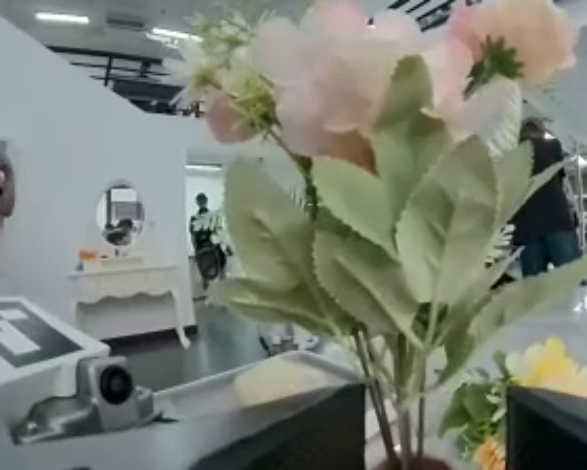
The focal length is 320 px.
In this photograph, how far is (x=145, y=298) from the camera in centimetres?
304.0

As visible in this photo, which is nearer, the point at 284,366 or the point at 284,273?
the point at 284,273

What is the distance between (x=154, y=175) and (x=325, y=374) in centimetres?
325.6

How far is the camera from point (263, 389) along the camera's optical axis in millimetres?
352

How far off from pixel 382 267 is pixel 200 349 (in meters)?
3.001

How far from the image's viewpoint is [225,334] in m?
3.199

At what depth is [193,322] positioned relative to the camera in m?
3.282

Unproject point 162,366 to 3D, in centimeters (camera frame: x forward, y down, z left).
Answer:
(245.1, 95.2, 102.9)

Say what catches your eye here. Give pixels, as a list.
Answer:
- green stems (403, 433)

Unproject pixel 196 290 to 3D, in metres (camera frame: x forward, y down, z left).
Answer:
(4.557, 0.733, 1.330)

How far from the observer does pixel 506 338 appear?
436 mm

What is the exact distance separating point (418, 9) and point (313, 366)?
3572mm

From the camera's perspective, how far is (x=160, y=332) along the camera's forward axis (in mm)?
3152

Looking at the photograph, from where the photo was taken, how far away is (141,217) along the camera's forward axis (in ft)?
10.289

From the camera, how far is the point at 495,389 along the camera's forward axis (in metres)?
0.190

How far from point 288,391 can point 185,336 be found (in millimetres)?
2959
